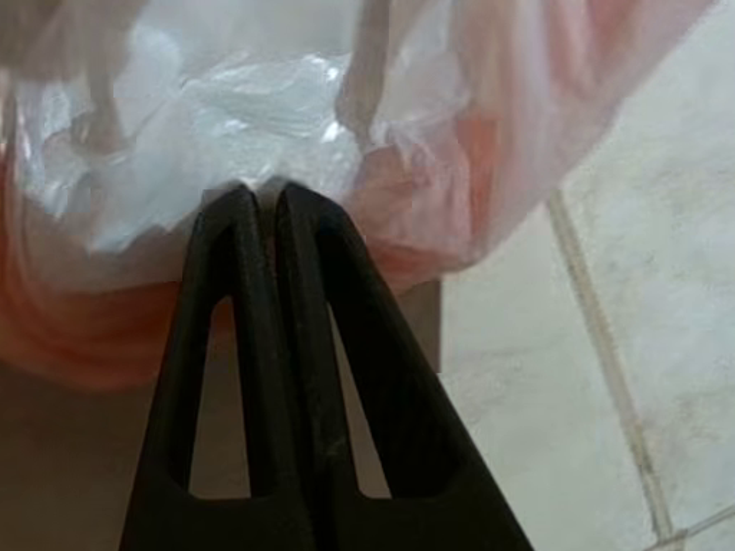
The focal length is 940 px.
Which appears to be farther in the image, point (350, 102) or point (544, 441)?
point (544, 441)

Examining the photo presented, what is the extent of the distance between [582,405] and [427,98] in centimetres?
7.6

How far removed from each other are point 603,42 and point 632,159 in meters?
0.031

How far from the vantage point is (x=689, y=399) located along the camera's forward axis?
0.191m

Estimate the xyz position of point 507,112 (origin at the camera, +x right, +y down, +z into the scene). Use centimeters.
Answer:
(1.9, -2.3, 14.1)

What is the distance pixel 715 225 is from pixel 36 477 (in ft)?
0.410

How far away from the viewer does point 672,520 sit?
0.201 m

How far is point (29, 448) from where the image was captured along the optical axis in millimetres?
145

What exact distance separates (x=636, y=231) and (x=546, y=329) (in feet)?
0.075

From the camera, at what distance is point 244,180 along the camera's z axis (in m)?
0.128

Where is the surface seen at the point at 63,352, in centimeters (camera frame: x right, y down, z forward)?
(-4.3, 1.1, 12.8)

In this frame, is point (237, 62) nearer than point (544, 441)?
Yes

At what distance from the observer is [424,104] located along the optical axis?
0.135m

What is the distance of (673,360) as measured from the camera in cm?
18.6

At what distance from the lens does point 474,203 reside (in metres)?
0.144

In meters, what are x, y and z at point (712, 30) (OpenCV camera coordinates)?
(0.057, -0.041, 0.171)

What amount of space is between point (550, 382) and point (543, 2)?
0.237ft

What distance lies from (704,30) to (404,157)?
0.067 meters

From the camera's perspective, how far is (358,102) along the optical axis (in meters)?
0.132

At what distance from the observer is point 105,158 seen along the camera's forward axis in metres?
0.121

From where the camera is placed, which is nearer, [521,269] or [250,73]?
[250,73]
